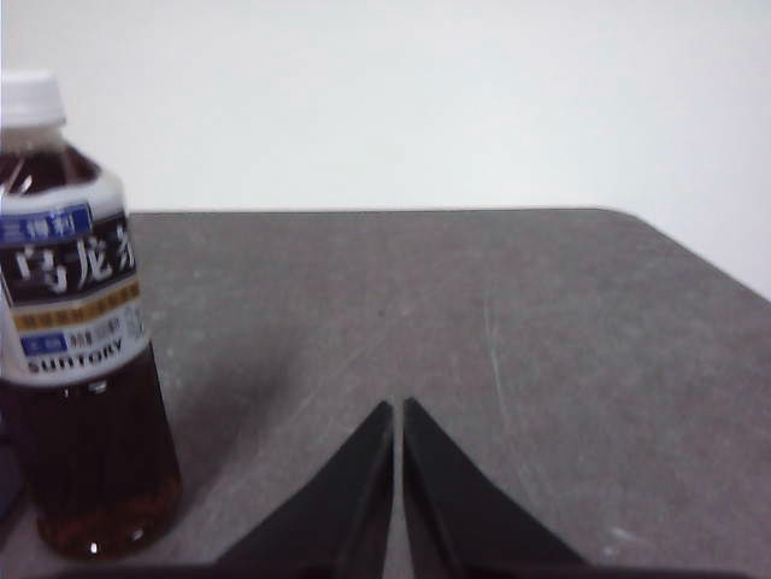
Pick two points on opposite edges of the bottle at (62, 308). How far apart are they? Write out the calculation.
Actual span ≈ 20.3 cm
Endpoints: (14, 73), (113, 555)
Span in pixels = √((113 − 14)² + (555 − 73)²) = 492 px
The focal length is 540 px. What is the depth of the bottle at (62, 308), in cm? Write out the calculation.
Depth = focal length × actual span ÷ span in pixels = 540 × 20.3 ÷ 492 = 22.3 cm
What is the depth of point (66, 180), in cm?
18.9
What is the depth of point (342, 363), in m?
0.396
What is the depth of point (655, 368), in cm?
40.3
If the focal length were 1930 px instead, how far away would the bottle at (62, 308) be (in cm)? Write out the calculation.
Depth = focal length × actual span ÷ span in pixels = 1930 × 20.3 ÷ 492 = 79.6 cm
